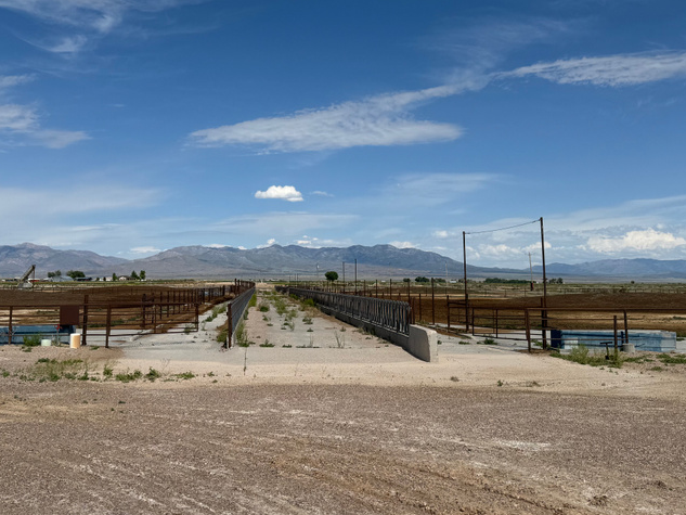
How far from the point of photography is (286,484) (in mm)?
8239

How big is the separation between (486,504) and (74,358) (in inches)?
570

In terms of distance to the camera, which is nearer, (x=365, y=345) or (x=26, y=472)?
(x=26, y=472)

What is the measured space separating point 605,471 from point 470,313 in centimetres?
2662

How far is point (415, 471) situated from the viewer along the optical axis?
9.00m

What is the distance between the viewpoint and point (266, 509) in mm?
7296

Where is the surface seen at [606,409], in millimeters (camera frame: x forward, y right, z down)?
(13858, 4452, 2566)

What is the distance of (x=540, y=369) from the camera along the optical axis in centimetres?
1934

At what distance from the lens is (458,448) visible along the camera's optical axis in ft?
33.9

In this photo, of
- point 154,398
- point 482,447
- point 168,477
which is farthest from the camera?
point 154,398

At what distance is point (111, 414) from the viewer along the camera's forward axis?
487 inches

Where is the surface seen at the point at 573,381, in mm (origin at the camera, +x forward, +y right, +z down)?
(17543, 4973, 2661)

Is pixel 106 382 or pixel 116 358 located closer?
pixel 106 382

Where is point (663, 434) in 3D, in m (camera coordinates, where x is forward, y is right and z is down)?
(11.53, 4.47, 2.46)

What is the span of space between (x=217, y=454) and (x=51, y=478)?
2.13m

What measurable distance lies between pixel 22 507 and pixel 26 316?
33783 millimetres

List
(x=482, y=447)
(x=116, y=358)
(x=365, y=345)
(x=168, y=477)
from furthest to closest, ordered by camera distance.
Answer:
(x=365, y=345) > (x=116, y=358) > (x=482, y=447) > (x=168, y=477)

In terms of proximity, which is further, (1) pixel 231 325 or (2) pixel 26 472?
(1) pixel 231 325

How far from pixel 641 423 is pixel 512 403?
2482 millimetres

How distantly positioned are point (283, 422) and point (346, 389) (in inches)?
156

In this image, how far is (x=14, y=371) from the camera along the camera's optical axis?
1725 cm

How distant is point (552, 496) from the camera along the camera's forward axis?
318 inches

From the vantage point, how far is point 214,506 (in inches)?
288
